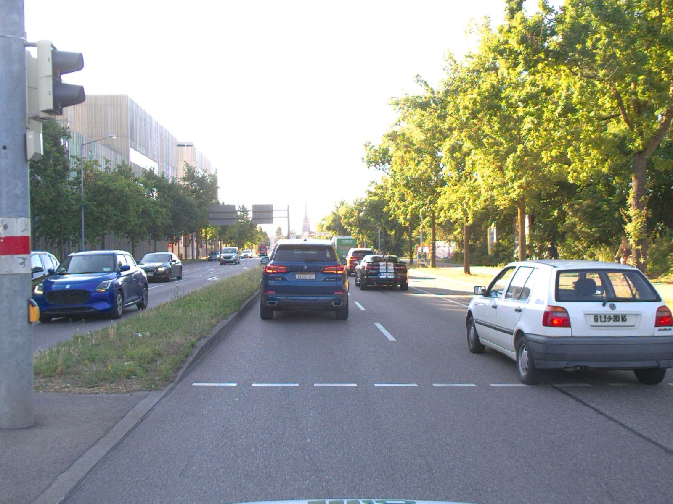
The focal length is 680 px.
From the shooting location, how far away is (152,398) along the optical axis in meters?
6.93

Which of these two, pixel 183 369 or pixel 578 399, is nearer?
pixel 578 399

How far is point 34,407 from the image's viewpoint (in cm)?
572

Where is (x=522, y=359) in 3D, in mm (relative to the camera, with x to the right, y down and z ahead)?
(2280, 1261, 8371)

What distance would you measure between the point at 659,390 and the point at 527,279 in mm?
1916

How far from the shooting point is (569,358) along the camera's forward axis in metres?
7.14

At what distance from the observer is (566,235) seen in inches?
1647

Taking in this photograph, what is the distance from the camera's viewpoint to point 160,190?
249 feet

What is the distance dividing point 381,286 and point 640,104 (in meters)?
13.2

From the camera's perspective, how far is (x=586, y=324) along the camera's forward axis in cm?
705

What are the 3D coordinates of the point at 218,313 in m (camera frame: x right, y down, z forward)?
(-2.43, 1.21, 13.99)

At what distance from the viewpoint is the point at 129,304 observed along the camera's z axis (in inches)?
625

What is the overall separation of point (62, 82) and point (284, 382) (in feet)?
13.0

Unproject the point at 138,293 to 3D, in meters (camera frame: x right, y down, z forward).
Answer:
(-4.85, 0.98, 16.57)

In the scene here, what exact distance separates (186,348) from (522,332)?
444 centimetres

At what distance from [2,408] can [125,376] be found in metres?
1.35

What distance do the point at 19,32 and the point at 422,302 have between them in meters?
15.8

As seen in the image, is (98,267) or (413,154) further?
(413,154)

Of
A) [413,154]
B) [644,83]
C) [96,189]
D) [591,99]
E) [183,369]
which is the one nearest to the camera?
[183,369]

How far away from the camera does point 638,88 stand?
15.6m

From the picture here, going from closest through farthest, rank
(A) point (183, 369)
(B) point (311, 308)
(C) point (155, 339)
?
(A) point (183, 369) < (C) point (155, 339) < (B) point (311, 308)

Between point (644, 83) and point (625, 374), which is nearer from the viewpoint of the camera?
point (625, 374)

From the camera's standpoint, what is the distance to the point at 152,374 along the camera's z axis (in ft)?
25.2
